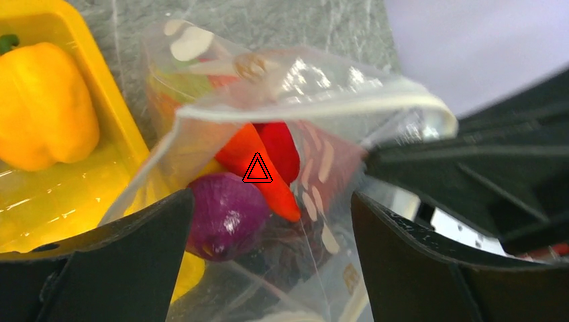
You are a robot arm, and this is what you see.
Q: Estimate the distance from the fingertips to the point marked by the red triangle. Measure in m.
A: ~0.081 metres
